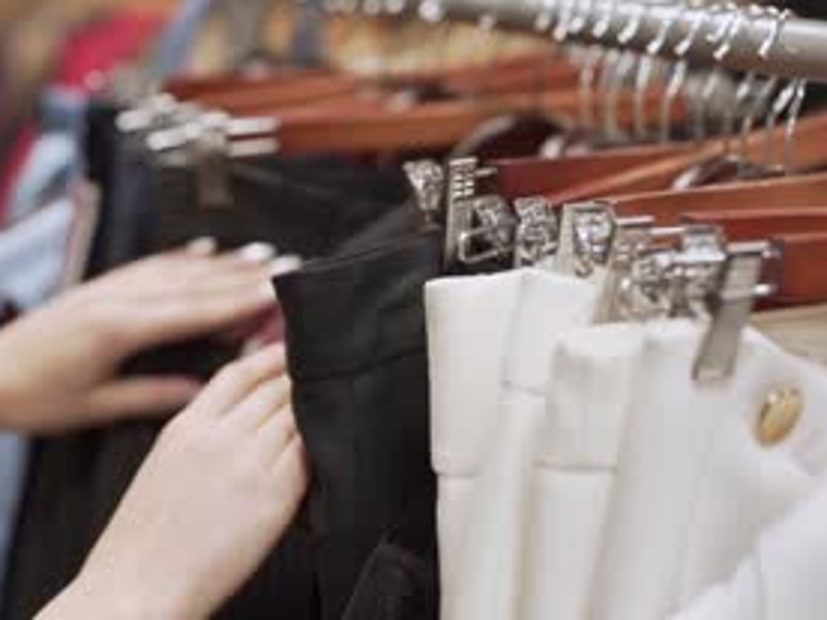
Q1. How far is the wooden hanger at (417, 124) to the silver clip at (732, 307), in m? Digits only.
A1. 0.37

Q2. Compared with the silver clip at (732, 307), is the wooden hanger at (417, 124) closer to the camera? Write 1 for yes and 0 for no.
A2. 0

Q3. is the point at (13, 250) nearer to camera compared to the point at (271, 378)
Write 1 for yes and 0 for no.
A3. 0

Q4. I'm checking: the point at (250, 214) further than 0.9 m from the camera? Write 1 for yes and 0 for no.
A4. 1

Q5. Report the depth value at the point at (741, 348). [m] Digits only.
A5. 0.99

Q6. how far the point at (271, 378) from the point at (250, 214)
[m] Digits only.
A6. 0.20

